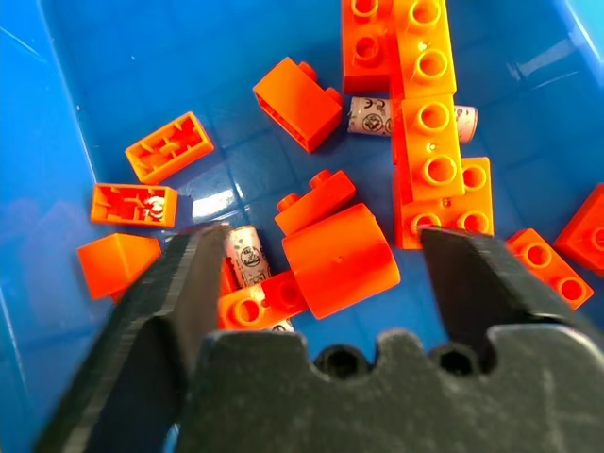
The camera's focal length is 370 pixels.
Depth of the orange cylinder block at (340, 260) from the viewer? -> Its depth is about 4.4 inches.
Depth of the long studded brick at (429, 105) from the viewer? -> Its depth is about 4.2 inches.
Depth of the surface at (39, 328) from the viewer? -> Its depth is about 3.9 inches.
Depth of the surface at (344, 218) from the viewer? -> Its depth is about 4.6 inches.
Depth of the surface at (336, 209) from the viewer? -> Its depth is about 5.3 inches.
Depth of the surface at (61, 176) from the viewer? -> Its depth is about 5.3 inches.
